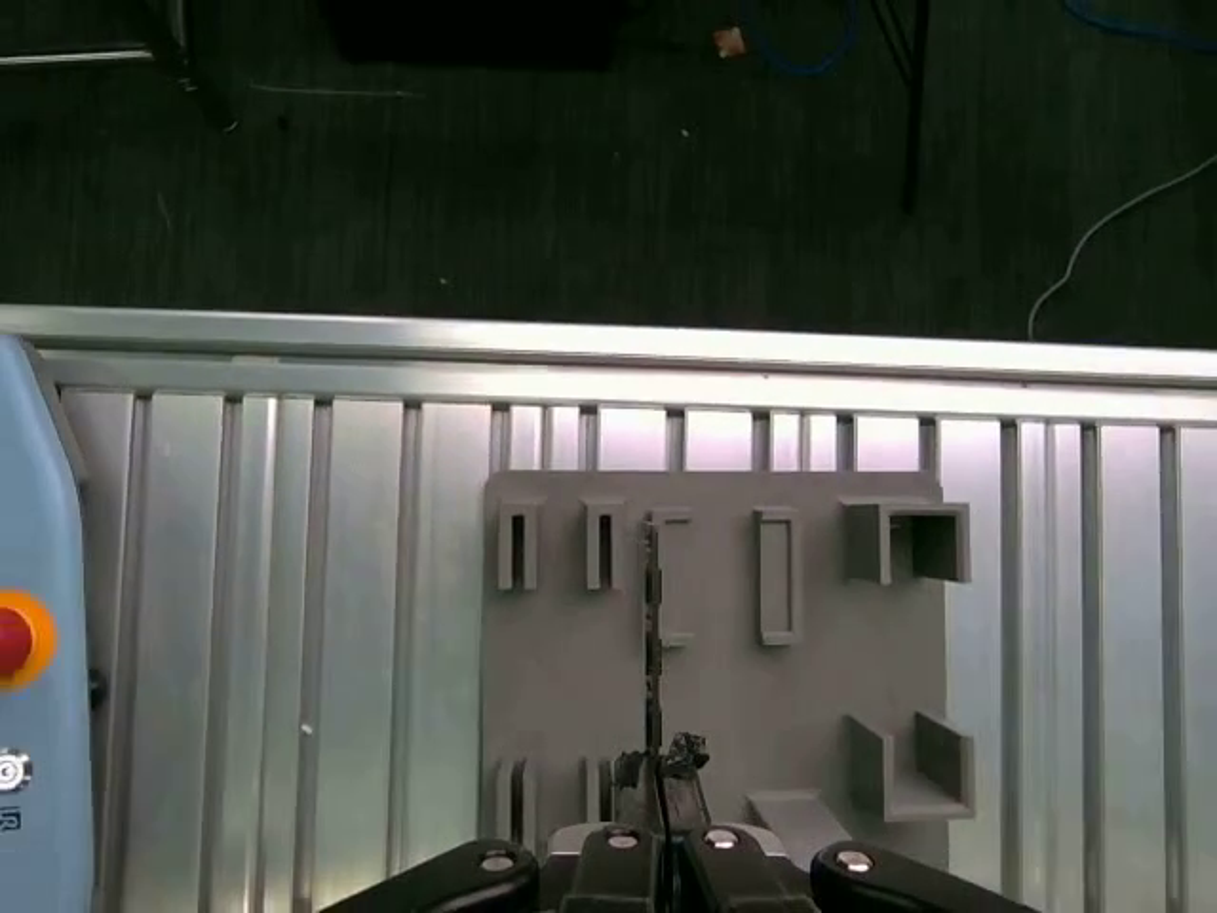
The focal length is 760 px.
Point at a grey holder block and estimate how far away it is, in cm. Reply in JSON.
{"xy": [906, 531], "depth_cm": 33.8}
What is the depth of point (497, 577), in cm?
32.9
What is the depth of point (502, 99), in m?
1.133
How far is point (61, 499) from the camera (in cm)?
29.0
